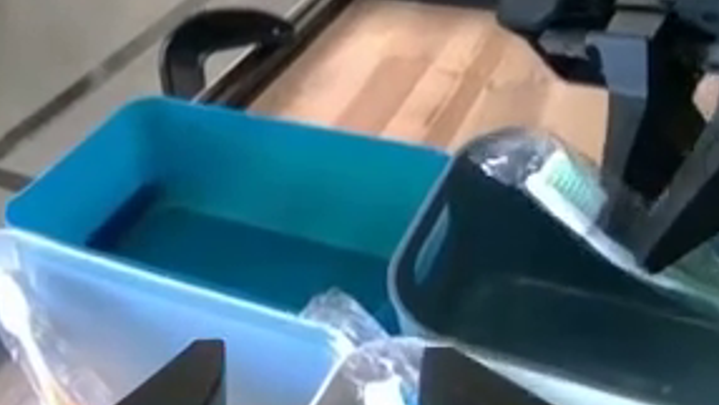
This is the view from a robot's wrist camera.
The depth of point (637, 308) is 15.5 inches.
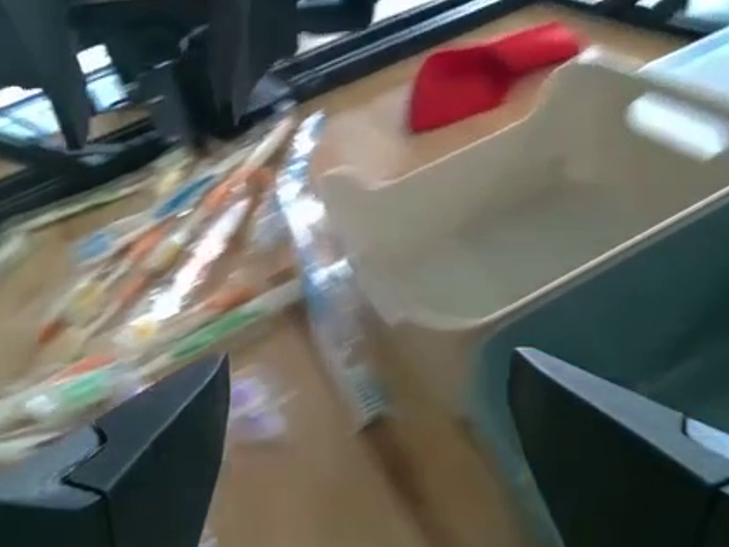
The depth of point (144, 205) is 17.7 inches.
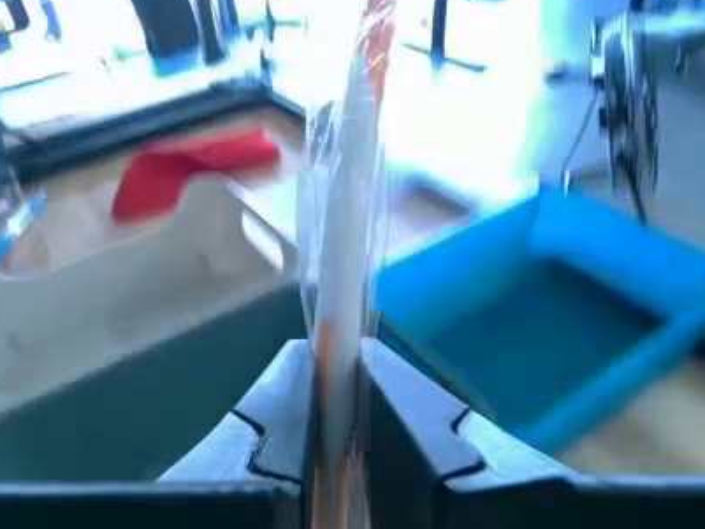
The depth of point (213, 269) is 16.7 inches.
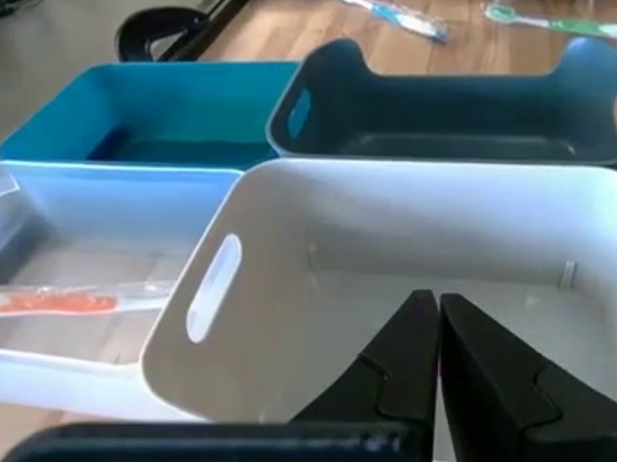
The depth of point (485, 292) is 11.4 inches.
